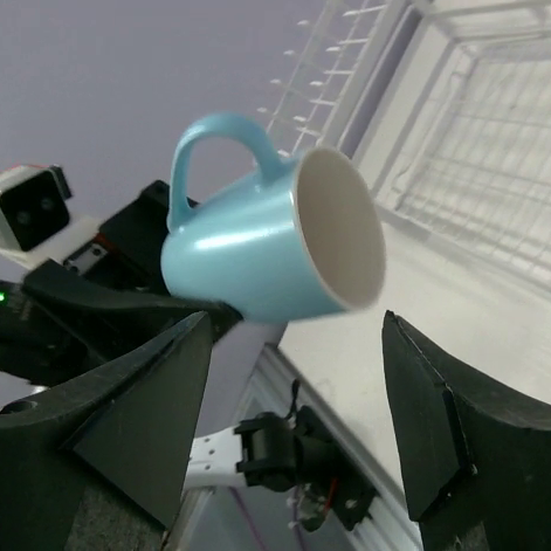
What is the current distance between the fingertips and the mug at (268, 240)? roughly 2.2 inches
